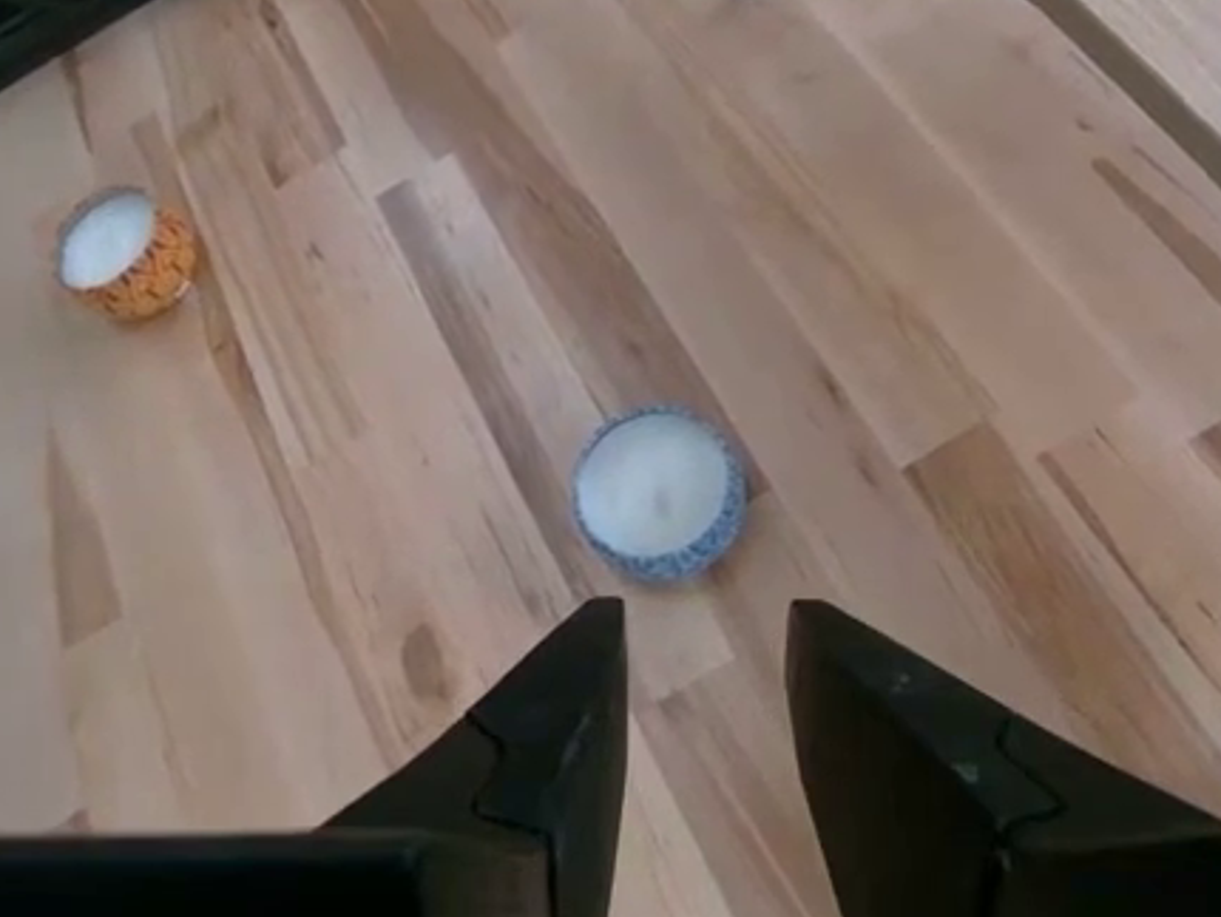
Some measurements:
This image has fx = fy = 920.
From the viewpoint of the camera, is the white tealight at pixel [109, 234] to the right or left of the small round candle cup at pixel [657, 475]? -> left
Is the small round candle cup too wide for fingers limited to a 30mm opening? Return a boolean. -> True
Toward the small round candle cup, does the white tealight need to move up or down in the image? -> down
